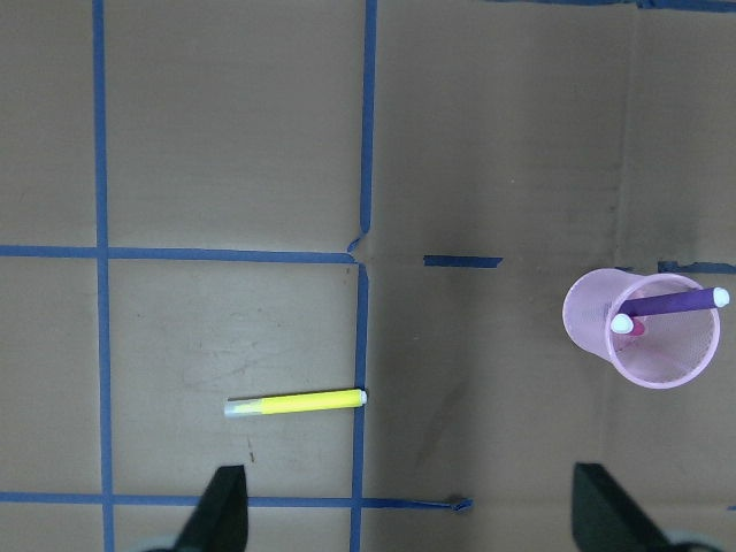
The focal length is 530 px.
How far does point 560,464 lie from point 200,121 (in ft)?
1.538

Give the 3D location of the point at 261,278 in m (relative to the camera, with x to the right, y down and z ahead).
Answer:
(-0.103, 0.003, 0.492)

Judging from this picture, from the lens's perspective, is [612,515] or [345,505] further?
[345,505]

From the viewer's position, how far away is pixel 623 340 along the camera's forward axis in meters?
0.503

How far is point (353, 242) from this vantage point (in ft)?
1.603

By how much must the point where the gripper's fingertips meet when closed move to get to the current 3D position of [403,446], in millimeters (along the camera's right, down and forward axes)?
(17, 107, 352)

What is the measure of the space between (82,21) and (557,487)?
615 millimetres

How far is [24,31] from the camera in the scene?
0.463 metres

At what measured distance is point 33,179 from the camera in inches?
18.78

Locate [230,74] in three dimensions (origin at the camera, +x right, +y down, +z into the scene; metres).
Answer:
(-0.126, -0.179, 0.473)

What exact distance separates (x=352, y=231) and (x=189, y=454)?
0.264 m

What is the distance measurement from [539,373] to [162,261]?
0.369m

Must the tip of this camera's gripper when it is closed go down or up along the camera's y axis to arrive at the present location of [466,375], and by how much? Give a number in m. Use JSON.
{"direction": "down", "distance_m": 0.037}

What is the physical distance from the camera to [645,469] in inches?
20.58

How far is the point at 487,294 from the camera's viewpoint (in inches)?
19.69

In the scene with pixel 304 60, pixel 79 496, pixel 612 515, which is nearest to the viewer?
pixel 612 515

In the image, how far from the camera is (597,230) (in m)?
0.497

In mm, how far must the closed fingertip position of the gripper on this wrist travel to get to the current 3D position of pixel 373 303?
339

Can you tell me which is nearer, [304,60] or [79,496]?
[304,60]

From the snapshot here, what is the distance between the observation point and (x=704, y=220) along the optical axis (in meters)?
0.500

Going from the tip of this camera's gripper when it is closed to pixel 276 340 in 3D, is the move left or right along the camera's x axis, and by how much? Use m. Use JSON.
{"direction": "left", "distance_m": 0.102}

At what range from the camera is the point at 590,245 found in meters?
0.498

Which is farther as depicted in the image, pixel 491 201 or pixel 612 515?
pixel 491 201

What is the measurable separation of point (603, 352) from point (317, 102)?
12.72 inches

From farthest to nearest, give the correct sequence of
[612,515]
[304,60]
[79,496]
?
1. [79,496]
2. [304,60]
3. [612,515]

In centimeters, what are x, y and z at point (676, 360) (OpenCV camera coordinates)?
(24.9, 7.0, 43.4)

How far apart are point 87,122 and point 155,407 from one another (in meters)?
0.267
